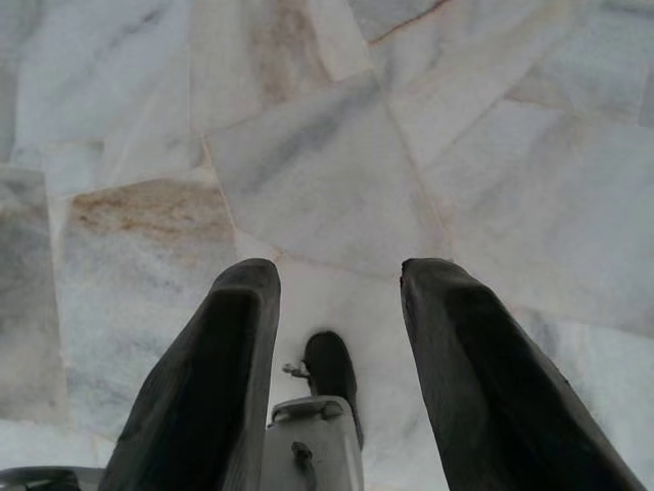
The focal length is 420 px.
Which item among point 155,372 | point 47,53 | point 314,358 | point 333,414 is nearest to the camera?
point 155,372

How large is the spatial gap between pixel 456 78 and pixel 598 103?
0.24m

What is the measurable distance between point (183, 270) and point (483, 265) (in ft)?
1.62

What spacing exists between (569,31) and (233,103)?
1.921 ft

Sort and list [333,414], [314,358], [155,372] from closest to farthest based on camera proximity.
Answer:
[155,372] → [333,414] → [314,358]

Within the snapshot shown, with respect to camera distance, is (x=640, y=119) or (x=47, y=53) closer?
(x=640, y=119)

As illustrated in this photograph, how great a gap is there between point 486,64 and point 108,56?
2.201 feet

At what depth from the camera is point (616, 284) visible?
64.4cm

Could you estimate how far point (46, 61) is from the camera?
770mm

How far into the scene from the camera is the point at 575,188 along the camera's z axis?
2.178 ft

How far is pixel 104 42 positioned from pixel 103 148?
204 millimetres

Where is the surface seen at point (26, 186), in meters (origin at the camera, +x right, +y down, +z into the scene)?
(-0.528, -0.095, 0.732)

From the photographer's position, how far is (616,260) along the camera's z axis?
0.65m

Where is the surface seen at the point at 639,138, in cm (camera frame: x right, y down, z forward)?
(51.7, -16.6, 66.6)

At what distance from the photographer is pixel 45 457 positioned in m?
0.68

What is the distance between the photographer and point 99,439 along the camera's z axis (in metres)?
0.68

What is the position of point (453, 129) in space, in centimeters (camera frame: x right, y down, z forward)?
(21.7, -18.5, 68.4)

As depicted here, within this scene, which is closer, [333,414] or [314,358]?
[333,414]

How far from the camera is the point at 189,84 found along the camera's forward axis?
0.72 metres

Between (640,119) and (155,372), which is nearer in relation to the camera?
(155,372)

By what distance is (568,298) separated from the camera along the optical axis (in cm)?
64.8

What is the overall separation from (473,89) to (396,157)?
17.4 cm

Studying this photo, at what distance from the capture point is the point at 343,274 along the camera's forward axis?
670 millimetres
